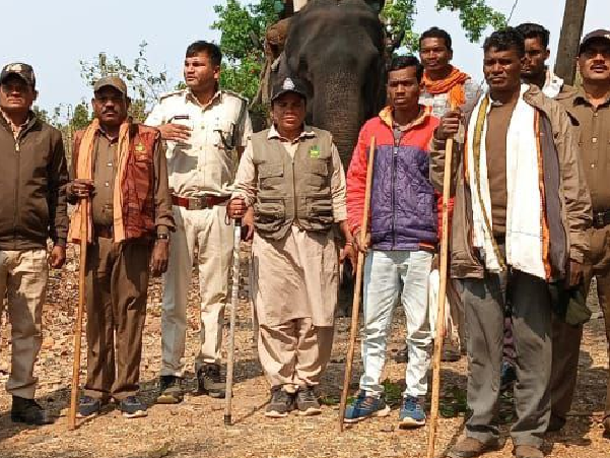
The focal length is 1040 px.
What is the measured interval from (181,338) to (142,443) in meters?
1.14

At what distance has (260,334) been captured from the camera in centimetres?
686

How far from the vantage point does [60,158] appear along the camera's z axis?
677 cm

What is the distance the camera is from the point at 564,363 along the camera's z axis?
20.1ft

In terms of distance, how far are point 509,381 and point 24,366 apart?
315cm

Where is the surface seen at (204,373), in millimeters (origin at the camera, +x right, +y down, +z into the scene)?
(-710, 1015, 7360)

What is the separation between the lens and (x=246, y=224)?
267 inches

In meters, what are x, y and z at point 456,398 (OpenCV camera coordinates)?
(0.99, 1.11, 6.98)

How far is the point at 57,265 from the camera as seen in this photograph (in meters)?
6.60

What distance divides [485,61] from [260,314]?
2.23 metres

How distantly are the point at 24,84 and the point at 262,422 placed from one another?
8.60ft

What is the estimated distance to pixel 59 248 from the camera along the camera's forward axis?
261 inches

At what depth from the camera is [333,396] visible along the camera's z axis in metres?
7.18

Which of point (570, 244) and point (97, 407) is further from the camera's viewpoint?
point (97, 407)

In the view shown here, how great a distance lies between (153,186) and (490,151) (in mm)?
2300

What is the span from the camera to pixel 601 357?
8.46 metres

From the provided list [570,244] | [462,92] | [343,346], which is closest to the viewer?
[570,244]

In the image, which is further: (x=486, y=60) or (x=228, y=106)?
(x=228, y=106)

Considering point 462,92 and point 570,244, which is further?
point 462,92

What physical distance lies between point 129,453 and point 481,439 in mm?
1974

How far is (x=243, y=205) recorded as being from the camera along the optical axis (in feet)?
22.3

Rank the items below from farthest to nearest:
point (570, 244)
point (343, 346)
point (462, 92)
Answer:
point (343, 346)
point (462, 92)
point (570, 244)

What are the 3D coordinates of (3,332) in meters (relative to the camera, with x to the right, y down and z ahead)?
(-2.89, 0.99, 9.89)
